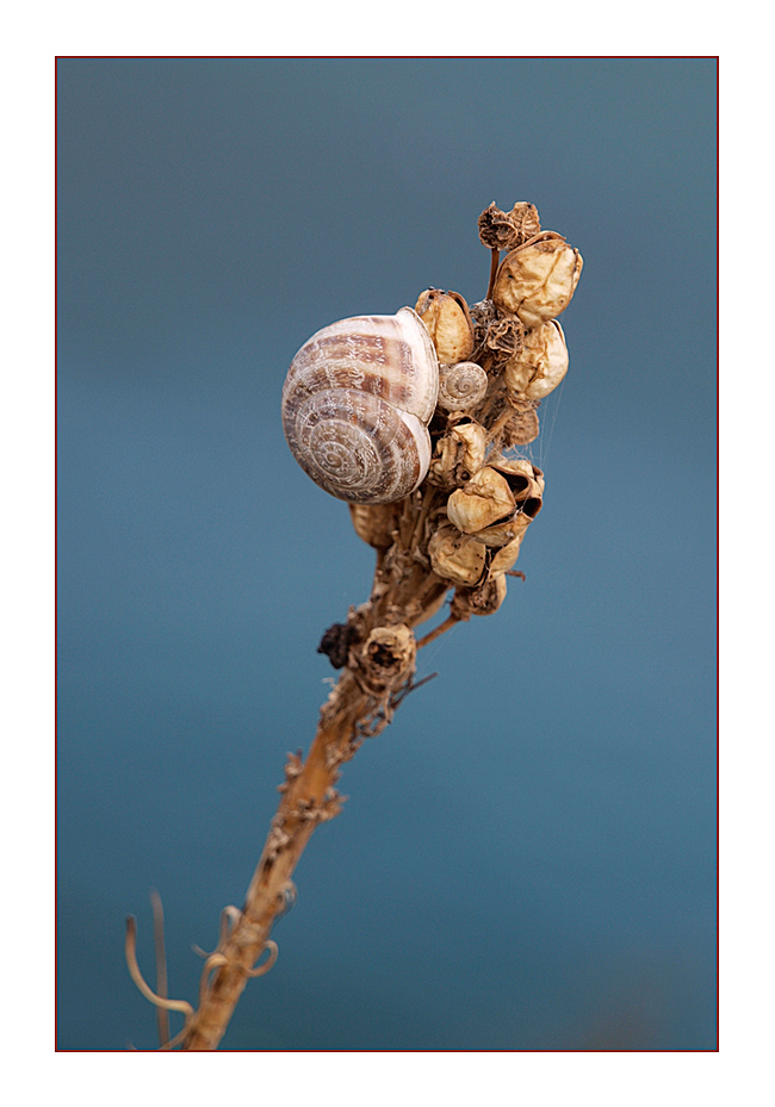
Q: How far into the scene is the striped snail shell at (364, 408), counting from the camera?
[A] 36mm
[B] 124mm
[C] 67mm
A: B
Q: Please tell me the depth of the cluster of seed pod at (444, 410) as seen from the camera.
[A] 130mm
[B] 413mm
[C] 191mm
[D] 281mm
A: A
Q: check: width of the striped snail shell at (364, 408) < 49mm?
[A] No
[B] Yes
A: B
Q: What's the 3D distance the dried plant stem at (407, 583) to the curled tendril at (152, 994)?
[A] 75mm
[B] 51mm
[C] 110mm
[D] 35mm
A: A
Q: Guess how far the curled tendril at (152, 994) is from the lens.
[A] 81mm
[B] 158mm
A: B
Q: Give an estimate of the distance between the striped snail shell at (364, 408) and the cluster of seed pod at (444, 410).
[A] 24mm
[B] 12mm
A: B
